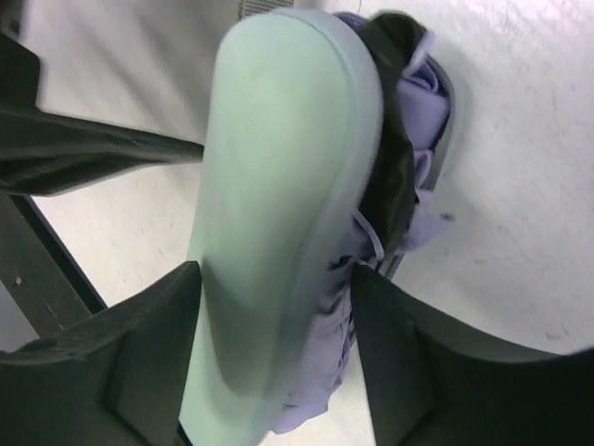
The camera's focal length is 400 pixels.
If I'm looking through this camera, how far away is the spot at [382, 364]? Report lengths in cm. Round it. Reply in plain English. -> Approximately 10 centimeters.
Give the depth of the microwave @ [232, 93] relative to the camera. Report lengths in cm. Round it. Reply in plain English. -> I can't spot any microwave.
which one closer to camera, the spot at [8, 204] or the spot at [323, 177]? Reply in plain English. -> Should be the spot at [323, 177].
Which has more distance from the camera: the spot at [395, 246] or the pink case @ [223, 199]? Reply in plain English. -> This image doesn't seem to have a pink case in it.
